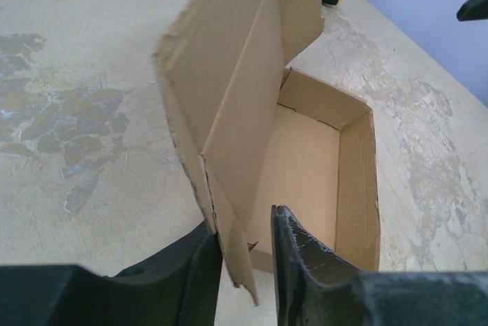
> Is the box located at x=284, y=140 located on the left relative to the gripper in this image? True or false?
false
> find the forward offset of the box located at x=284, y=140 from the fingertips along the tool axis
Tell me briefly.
About 0.14 meters.
